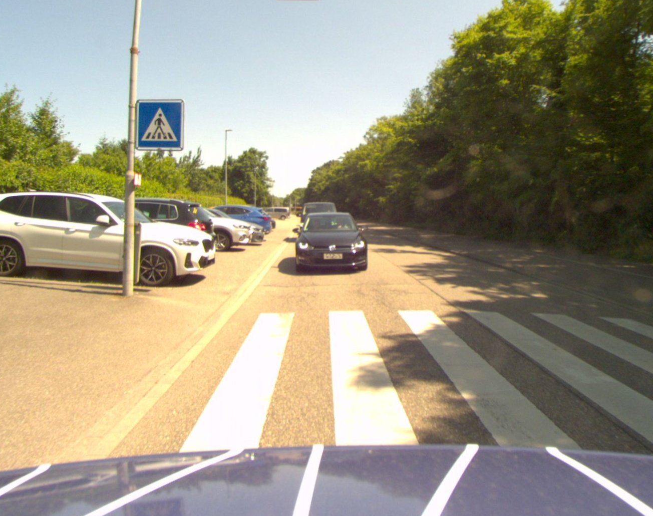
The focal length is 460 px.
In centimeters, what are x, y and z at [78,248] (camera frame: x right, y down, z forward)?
(-458, -19, 834)

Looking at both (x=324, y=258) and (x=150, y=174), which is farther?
(x=150, y=174)

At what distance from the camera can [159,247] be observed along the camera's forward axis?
8.31 metres

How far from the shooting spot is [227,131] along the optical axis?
40.3 meters

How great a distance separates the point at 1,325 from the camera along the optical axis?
601 cm

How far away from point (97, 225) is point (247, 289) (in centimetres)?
368

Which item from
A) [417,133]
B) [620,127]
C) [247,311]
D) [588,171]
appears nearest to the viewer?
[247,311]

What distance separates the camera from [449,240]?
1017 inches

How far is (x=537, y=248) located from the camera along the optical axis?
1966 cm

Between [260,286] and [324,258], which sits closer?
[260,286]

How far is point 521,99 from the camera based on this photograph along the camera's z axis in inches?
804

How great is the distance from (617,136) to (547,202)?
650 centimetres

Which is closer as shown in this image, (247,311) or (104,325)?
(104,325)

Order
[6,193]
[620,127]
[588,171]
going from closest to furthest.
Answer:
[6,193] < [620,127] < [588,171]

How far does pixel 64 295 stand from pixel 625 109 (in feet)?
57.3

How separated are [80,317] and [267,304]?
116 inches

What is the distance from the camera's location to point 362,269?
455 inches

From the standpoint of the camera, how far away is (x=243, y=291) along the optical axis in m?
9.33

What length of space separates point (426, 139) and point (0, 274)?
28.6 m

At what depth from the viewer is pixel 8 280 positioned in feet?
27.6

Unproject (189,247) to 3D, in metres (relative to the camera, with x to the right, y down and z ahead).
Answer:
(-2.57, -0.21, 8.48)

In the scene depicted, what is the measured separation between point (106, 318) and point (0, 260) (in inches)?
137

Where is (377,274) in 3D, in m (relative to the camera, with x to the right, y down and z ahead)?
(1.29, 0.38, 11.84)
